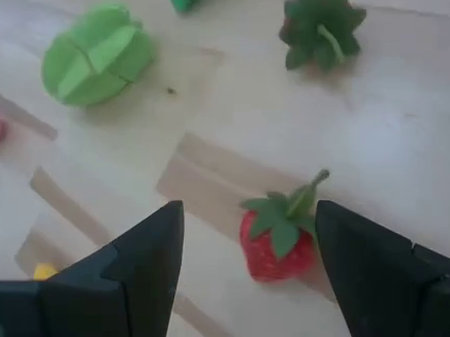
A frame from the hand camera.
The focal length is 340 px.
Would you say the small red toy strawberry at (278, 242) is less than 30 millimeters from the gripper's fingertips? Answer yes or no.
yes
